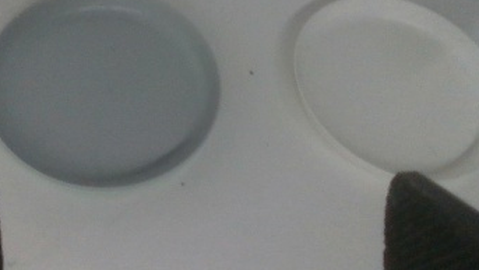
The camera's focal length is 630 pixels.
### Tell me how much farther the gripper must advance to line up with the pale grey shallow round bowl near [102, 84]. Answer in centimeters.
Around 39.1 cm to go.

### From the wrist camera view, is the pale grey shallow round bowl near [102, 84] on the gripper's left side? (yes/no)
yes

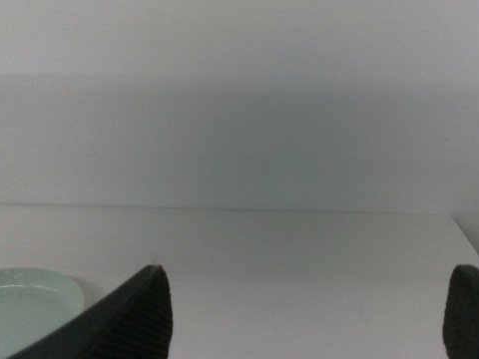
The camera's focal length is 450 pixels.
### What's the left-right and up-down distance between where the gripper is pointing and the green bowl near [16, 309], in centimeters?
Translate 26.4 cm left and 19.5 cm down.

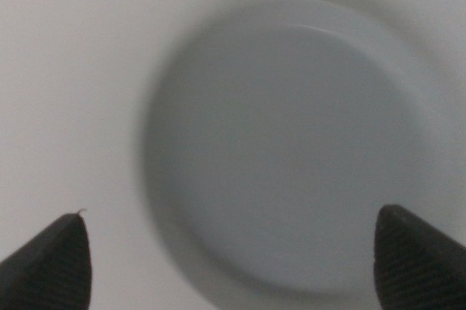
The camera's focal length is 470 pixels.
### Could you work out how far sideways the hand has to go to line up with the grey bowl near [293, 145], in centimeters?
Should be 4.3 cm right.

